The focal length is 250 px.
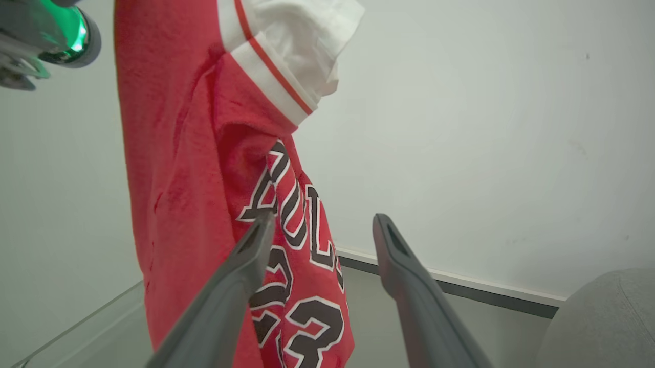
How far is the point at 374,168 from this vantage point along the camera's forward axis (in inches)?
25.91

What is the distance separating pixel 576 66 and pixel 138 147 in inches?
24.86

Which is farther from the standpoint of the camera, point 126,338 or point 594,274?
point 126,338

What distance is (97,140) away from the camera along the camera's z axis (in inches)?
23.54

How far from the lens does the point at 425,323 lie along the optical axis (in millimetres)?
62

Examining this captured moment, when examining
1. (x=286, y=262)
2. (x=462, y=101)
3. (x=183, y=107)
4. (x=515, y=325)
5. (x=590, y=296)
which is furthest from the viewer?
(x=515, y=325)

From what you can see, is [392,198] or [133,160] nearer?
[133,160]

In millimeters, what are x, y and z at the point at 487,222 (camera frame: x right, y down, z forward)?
(381, 42, 582)

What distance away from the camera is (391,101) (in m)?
0.569

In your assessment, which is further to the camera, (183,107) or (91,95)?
(91,95)

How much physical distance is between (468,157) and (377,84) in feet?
0.862

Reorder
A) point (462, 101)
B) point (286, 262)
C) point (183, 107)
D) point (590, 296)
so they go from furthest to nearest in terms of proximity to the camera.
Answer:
point (462, 101), point (590, 296), point (286, 262), point (183, 107)

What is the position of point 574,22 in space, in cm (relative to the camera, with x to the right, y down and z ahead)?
(41.0, -30.3, 37.6)

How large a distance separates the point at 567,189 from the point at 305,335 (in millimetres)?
608

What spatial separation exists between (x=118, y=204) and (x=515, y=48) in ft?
3.202

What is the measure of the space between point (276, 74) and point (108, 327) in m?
0.897

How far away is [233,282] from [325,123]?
2.103ft

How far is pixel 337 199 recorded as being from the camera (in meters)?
0.753

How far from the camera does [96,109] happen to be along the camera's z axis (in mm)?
585

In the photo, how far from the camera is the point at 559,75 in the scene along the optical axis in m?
0.416

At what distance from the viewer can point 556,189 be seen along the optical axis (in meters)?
0.489

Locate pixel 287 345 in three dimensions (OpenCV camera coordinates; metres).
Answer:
(-0.024, 0.085, 0.149)

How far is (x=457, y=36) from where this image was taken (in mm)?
462
